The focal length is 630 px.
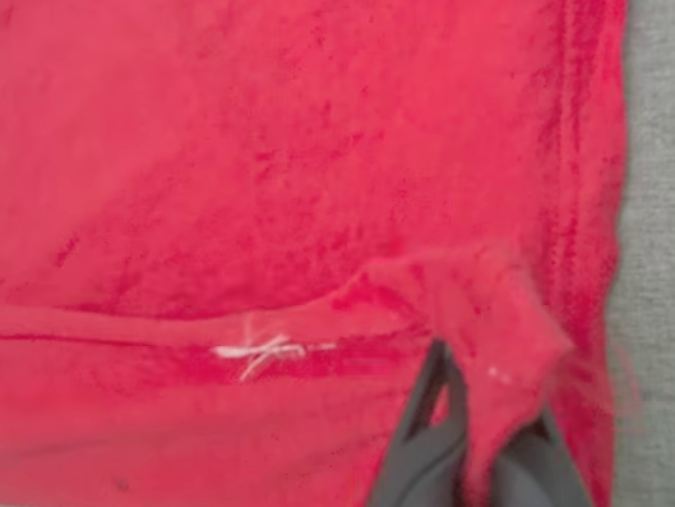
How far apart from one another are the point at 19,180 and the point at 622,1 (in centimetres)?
21.2

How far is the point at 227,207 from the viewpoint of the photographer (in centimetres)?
20.1

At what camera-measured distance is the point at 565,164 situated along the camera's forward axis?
0.510 feet

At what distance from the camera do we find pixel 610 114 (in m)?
0.155

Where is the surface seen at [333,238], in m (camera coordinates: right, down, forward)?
(-0.001, -0.004, 0.182)

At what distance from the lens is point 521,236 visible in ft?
0.497

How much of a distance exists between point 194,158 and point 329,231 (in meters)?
0.056

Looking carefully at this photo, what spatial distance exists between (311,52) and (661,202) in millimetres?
118

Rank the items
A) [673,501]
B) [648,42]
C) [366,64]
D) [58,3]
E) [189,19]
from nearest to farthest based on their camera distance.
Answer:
[673,501], [648,42], [366,64], [189,19], [58,3]

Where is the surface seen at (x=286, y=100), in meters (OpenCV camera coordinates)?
(-0.015, -0.047, 0.206)

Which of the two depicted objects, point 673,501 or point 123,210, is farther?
point 123,210

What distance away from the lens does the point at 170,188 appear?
21.3 centimetres

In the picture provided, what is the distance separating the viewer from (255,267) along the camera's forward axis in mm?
191

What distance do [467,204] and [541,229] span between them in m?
0.022

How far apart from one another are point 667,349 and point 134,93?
0.193 m

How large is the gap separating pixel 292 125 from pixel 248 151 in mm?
16

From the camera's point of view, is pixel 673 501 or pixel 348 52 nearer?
pixel 673 501

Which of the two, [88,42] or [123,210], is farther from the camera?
[88,42]

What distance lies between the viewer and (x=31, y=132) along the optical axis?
0.260 metres

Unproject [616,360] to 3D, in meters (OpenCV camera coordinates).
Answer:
(0.065, 0.025, 0.138)

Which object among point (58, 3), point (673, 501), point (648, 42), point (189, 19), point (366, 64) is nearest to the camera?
point (673, 501)

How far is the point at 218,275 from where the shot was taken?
196 mm

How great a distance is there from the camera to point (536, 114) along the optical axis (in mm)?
161
